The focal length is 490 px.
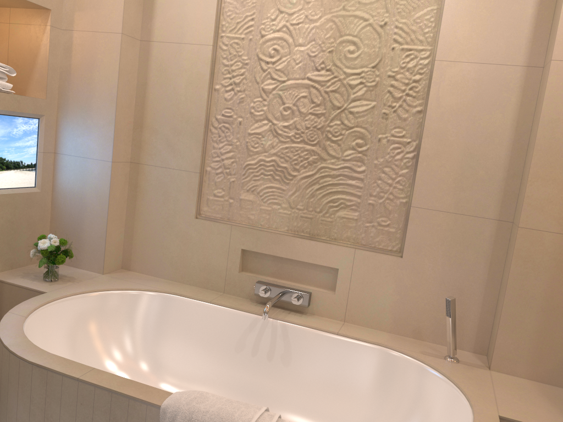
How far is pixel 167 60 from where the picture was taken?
8.25 ft

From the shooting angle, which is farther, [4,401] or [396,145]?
[396,145]

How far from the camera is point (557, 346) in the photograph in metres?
1.91

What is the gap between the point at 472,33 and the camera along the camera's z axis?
2.04 metres

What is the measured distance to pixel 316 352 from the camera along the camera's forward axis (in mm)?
2195

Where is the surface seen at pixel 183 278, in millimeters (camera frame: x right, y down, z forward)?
(-521, 362, 2602)

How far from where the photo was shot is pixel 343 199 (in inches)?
90.8

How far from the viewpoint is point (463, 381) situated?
73.2 inches

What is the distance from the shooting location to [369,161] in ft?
7.39

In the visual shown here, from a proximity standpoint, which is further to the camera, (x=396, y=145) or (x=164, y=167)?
(x=164, y=167)

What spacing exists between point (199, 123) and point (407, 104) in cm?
103

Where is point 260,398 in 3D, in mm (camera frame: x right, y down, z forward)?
(-95, 842, 2186)

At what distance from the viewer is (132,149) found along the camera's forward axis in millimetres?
2630

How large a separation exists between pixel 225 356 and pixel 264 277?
17.0 inches

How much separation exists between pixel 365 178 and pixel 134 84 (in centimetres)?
131

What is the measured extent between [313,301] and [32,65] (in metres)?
1.87

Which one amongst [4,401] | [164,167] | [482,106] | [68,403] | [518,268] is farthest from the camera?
[164,167]

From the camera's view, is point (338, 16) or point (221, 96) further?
point (221, 96)

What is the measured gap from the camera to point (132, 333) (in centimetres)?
240

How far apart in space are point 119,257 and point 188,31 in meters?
1.27

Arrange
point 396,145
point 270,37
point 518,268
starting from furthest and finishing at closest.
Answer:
point 270,37, point 396,145, point 518,268

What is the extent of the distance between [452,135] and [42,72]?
2040 millimetres

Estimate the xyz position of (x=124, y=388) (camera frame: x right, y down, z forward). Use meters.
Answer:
(-0.49, 0.55, 1.51)
